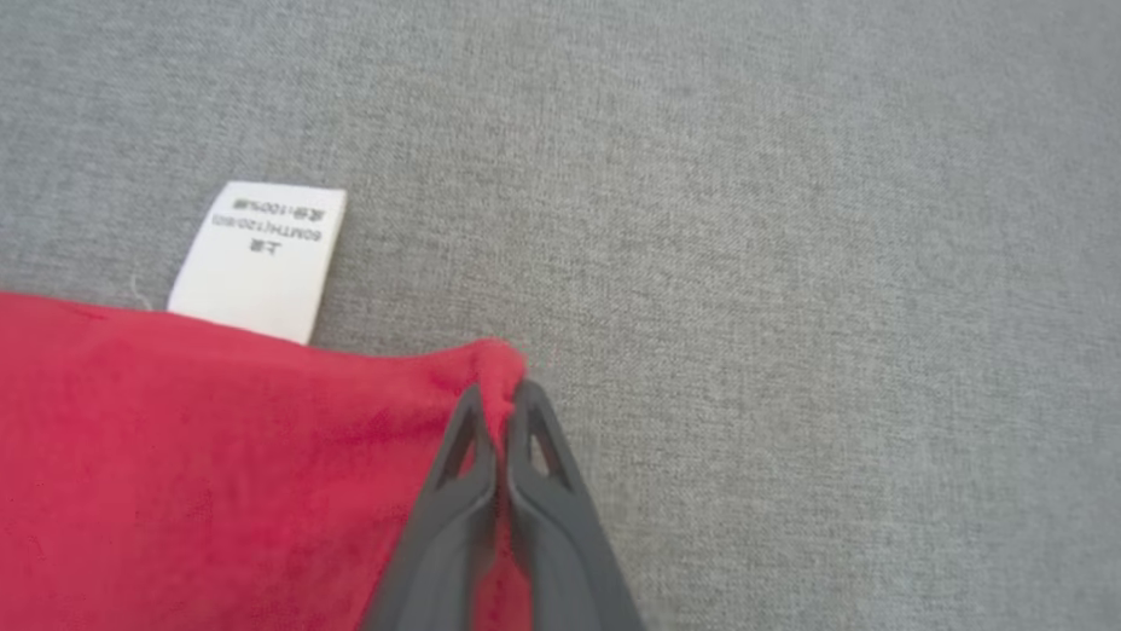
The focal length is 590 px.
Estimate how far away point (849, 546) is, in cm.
13.6
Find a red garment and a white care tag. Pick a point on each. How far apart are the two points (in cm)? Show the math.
Red garment: pixel (83, 493), depth ≈ 10.7 cm
White care tag: pixel (256, 264), depth ≈ 12.1 cm
Offset across the image ≈ 5.2 cm
Depth offset = 12.1 − 10.7 = 1.4 cm
Distance = √(offset across the image² + depth offset²) = √(5.2² + 1.4²) = 5.4 cm
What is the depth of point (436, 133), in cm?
13.8
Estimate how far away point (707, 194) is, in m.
0.149
